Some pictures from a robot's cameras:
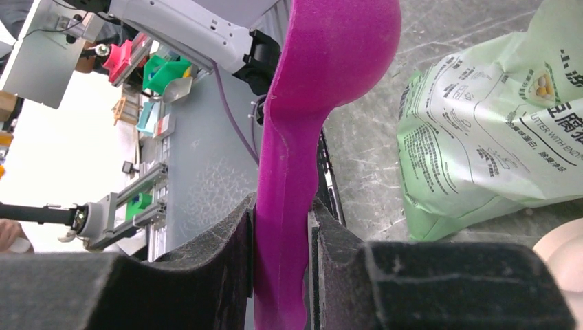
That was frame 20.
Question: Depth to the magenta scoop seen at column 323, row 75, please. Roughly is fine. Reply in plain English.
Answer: 0.11 m, roughly.

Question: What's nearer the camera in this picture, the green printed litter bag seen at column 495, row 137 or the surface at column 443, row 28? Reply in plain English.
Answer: The green printed litter bag seen at column 495, row 137, I think.

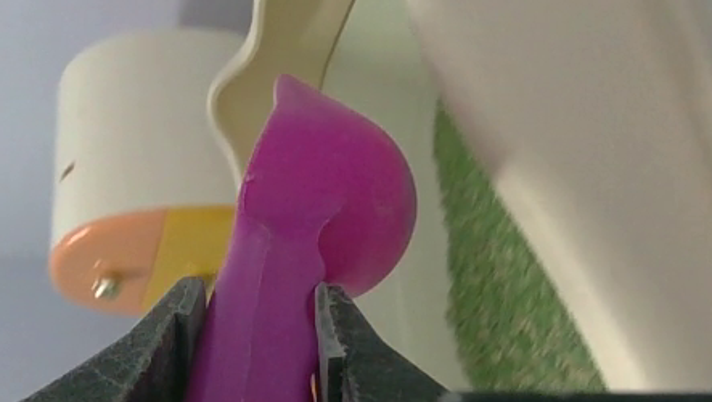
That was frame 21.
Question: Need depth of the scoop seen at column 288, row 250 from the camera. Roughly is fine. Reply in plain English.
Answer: The camera is 0.15 m from the scoop seen at column 288, row 250.

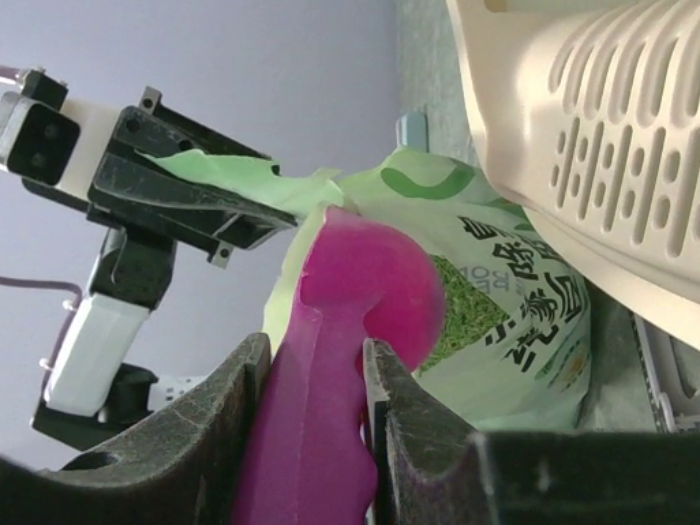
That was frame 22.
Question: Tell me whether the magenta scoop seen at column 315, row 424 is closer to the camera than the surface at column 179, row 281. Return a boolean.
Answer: true

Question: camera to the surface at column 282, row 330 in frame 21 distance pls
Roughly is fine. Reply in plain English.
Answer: 0.12 m or so.

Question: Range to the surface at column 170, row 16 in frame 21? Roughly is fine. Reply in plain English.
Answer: Estimated at 0.64 m.

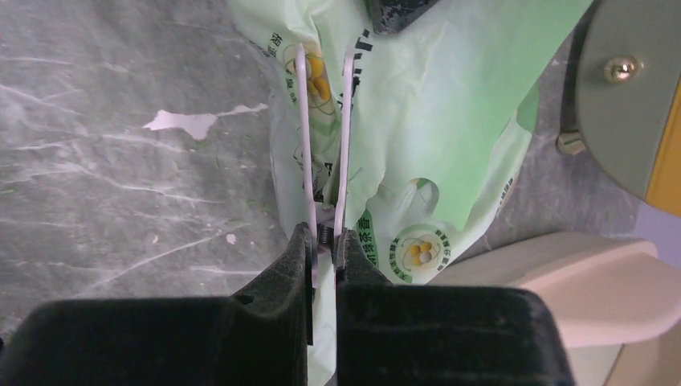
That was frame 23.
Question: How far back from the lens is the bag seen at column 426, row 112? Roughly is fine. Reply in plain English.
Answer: The depth is 0.17 m.

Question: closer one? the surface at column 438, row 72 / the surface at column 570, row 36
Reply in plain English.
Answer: Looks like the surface at column 438, row 72.

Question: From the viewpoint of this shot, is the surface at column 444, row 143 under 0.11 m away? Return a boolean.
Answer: false

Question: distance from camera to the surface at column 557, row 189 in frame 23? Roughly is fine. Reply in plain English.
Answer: Its depth is about 0.40 m.

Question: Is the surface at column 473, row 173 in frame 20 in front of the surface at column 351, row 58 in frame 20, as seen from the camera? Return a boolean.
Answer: false

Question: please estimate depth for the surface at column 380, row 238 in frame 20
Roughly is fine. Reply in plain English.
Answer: I'd say 0.42 m.

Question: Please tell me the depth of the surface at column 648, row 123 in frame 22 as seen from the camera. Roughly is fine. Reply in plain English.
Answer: Estimated at 0.13 m.

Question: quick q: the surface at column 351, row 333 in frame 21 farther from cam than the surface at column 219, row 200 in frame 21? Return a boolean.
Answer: false

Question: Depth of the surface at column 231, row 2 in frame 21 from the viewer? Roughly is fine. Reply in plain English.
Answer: Depth: 0.64 m.

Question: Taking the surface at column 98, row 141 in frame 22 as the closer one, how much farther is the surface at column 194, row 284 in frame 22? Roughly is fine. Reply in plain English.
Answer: My estimate is 0.57 m.

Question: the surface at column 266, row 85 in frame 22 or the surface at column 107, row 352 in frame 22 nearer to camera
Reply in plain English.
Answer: Closer: the surface at column 107, row 352 in frame 22

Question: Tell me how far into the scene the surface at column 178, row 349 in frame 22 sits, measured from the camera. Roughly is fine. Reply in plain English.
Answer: 0.94 m from the camera.

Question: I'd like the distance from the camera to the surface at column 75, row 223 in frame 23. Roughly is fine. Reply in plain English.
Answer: Depth: 0.20 m.

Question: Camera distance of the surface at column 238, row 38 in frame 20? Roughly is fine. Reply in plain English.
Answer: That's 0.48 m.

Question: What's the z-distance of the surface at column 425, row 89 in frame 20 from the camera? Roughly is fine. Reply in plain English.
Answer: I'd estimate 0.32 m.

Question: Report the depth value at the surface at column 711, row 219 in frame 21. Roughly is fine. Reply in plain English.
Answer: I'd estimate 0.18 m.

